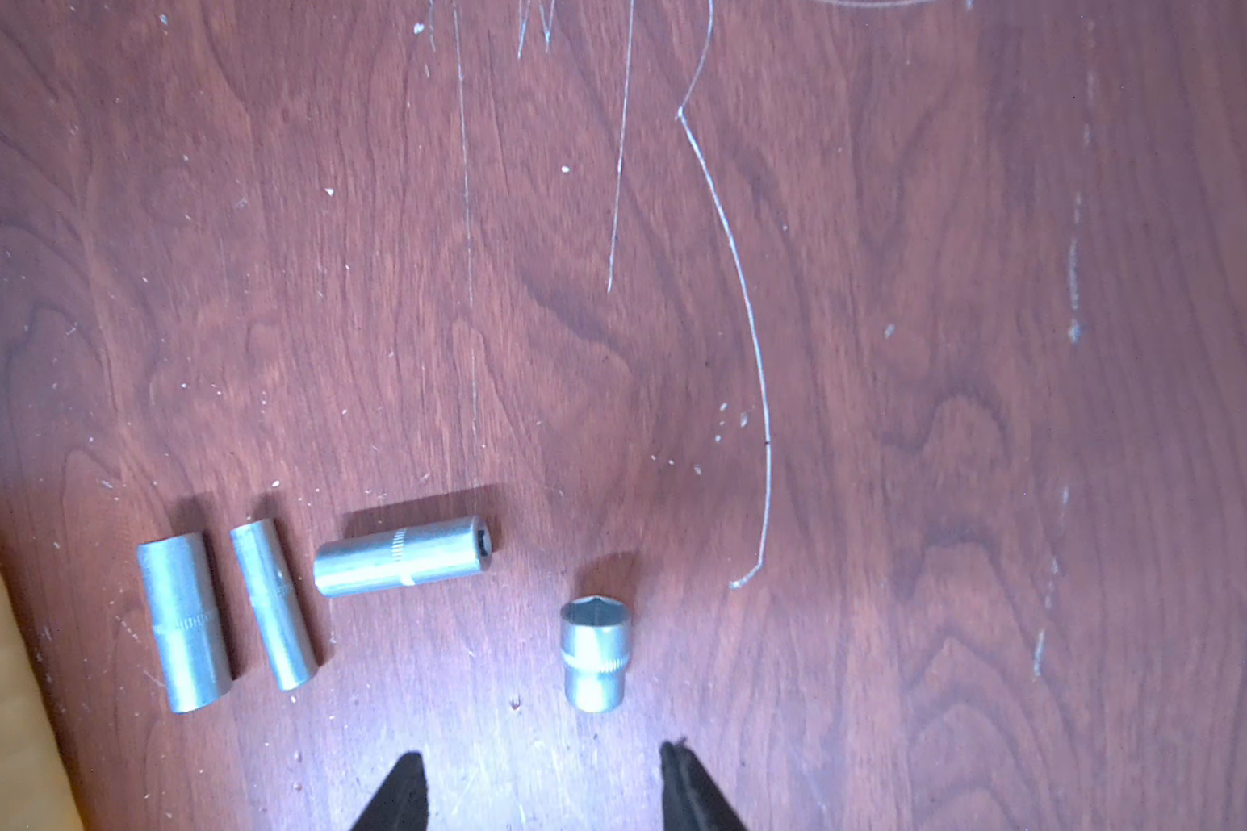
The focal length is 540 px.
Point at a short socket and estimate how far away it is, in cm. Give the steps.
Pixel: (596, 620)
Edge pixels: (562, 654), (630, 654)
Apparent span = 630 - 562 = 68 px
True span ≈ 1.7 cm
Depth = focal length * true span / apparent span = 540 * 1.7 / 68 = 13.5 cm
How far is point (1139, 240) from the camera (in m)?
0.119
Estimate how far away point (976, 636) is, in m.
0.131
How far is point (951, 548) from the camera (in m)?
0.131
